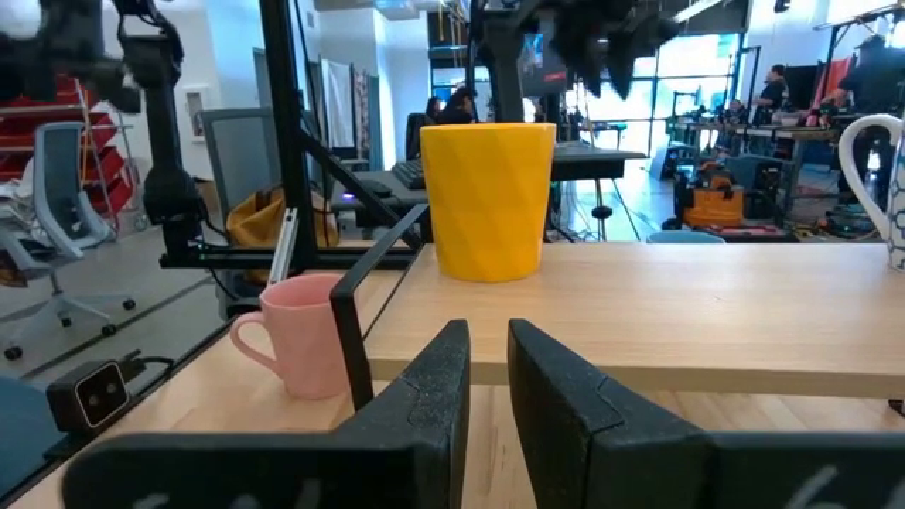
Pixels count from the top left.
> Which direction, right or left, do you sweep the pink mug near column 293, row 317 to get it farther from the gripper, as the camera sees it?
Left
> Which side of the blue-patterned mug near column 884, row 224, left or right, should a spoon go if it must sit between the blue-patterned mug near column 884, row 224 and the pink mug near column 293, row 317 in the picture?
Left
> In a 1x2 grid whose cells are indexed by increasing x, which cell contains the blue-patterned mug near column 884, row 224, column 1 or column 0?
Column 1
